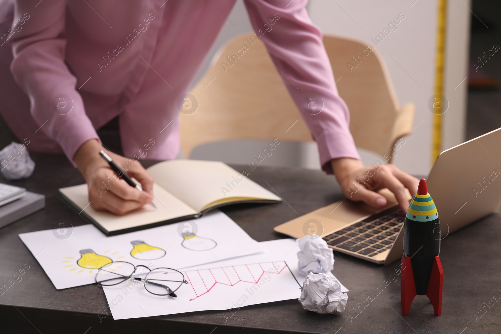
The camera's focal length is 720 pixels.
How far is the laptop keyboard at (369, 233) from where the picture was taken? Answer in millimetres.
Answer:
1013 mm
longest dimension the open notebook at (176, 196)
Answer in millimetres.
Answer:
330 mm
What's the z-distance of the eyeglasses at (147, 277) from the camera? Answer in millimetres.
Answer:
903 mm
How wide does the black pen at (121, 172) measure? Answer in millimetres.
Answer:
11 mm
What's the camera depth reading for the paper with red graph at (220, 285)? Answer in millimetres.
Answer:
891 mm
